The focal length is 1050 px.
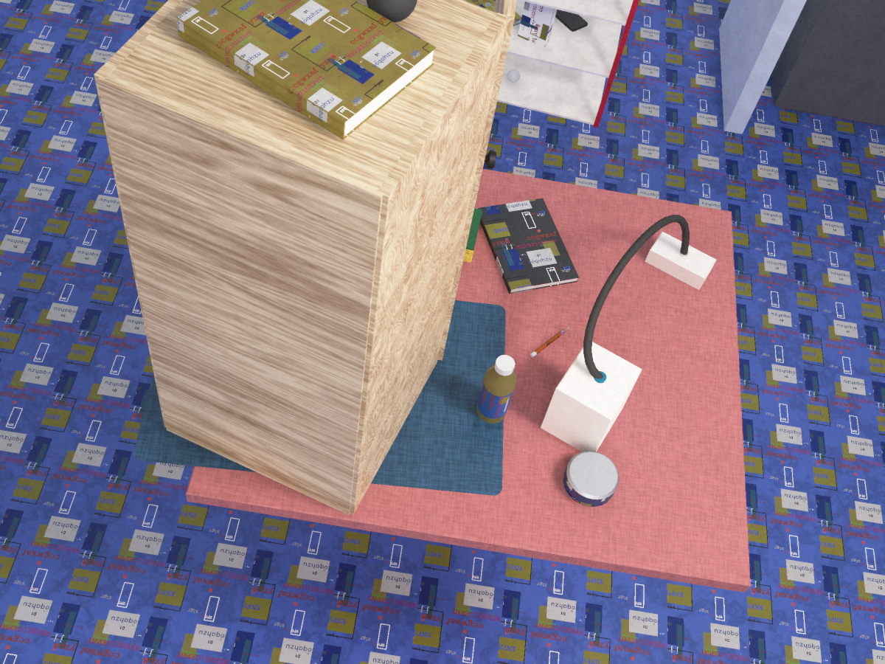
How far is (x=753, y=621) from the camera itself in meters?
2.488

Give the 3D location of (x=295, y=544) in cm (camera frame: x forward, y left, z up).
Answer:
(246.5, 34.4, -49.6)

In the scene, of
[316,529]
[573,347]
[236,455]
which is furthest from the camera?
[316,529]

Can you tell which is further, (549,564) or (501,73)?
(549,564)

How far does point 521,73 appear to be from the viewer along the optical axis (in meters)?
3.487

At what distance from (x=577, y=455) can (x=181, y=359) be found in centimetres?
63.6

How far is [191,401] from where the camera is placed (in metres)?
1.538

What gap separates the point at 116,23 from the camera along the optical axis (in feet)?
11.180

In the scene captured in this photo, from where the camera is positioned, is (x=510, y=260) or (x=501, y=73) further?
(x=510, y=260)

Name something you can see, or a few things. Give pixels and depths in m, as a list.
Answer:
- bottle (497, 390): 1.647 m
- can (591, 479): 1.651 m

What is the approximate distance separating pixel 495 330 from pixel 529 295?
10.5 centimetres

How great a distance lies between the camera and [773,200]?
329.6 centimetres

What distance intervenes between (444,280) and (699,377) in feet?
1.849

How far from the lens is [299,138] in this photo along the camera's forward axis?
1.052 meters

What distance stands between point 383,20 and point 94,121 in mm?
2263

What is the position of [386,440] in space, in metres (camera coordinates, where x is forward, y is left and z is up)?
(1.616, 0.085, -0.166)

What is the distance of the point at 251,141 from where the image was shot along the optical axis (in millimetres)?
1042

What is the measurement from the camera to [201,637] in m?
2.316
